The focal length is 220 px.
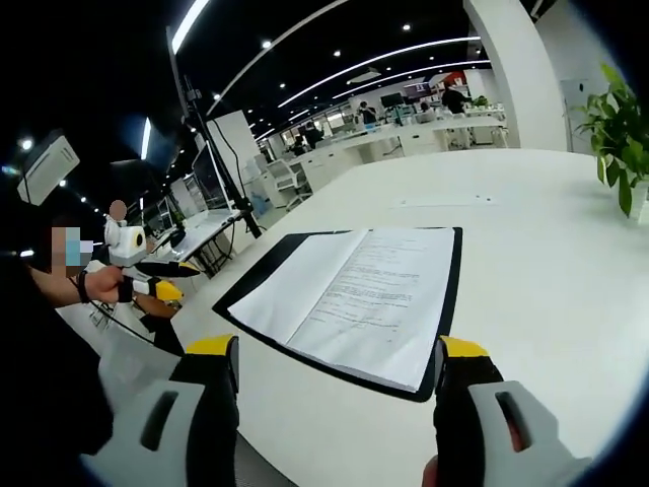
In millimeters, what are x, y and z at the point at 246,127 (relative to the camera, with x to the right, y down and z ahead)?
(-1997, -2809, 4137)

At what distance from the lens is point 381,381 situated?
0.617 feet

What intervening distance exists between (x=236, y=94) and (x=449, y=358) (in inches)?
201.98

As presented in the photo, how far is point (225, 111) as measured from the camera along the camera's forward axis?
3.749 metres

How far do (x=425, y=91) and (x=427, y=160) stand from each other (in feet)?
15.154

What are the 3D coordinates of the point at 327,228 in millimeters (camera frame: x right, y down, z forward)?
(-15, -51, 576)

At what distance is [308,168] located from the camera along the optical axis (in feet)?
9.631

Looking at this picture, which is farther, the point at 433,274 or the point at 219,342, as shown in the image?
the point at 433,274

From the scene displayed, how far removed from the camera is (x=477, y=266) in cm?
26.9

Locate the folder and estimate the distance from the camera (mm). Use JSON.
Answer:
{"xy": [355, 289], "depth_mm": 324}

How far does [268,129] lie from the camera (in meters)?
4.902

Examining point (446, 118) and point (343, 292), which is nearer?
point (343, 292)

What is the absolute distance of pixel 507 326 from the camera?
6.83 inches

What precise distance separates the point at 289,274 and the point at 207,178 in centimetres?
46.6

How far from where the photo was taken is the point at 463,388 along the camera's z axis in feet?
0.235

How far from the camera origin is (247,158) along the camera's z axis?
13.367ft

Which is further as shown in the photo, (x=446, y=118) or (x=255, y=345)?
(x=446, y=118)
